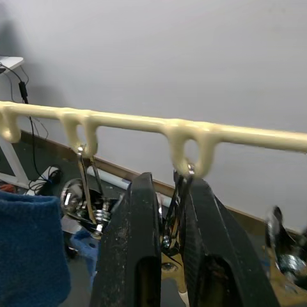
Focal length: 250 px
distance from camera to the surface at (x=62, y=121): 4 inches
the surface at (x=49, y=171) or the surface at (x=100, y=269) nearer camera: the surface at (x=100, y=269)
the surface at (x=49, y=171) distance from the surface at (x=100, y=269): 49 inches
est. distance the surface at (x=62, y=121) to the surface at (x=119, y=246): 2 inches
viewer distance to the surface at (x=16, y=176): 45 inches
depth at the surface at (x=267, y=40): 27 inches
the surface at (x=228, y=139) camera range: 3 inches
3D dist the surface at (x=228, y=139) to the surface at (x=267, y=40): 29 inches
